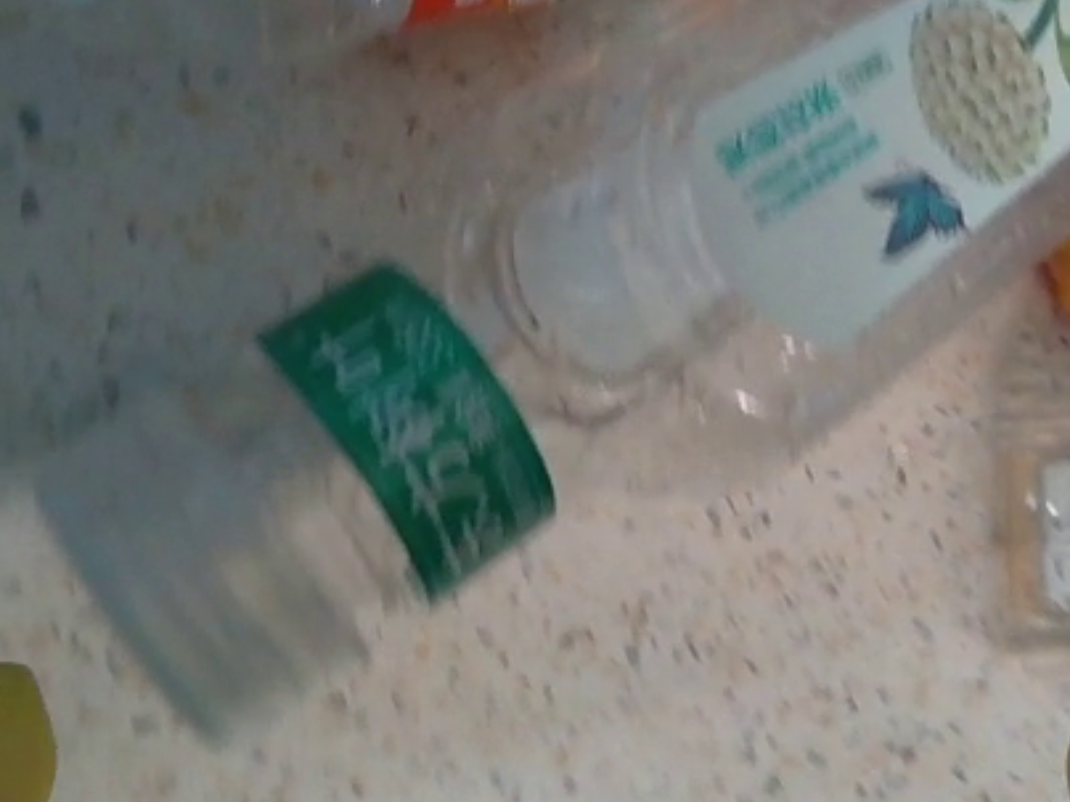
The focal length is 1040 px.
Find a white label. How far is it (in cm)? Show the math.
Location: (846, 168)
Opposite edges: (861, 24), (973, 231)
Size in the image = √((973 - 861)² + (231 - 24)²) = 235 px
Real size ≈ 2.9 cm
Depth = focal length · real size / size in the image = 1040 · 2.9 / 235 = 12.8 cm
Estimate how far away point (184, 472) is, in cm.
10.2
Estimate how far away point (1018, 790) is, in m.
0.194
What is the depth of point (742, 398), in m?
0.117
